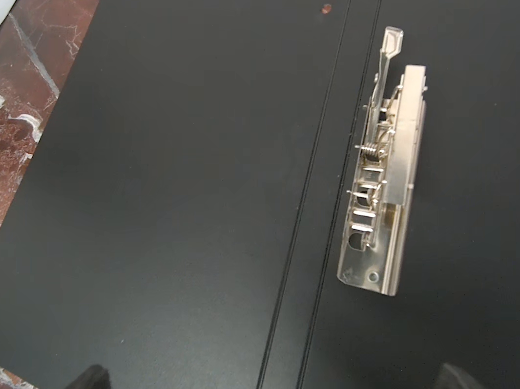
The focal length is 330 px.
### Should a stitched panorama frame go on the left or right edge to reveal more space on the black folder at [159, 269]'s side of the gripper?
Left

### From the camera's view, which way should the gripper move to reach the black folder at [159, 269]: left or right?
Left

